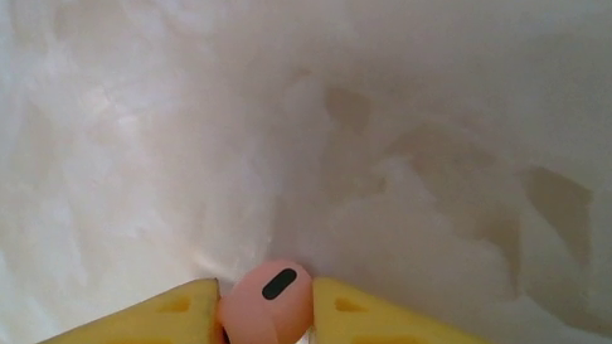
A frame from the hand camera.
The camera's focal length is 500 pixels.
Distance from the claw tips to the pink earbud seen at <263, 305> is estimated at 0.9 cm.
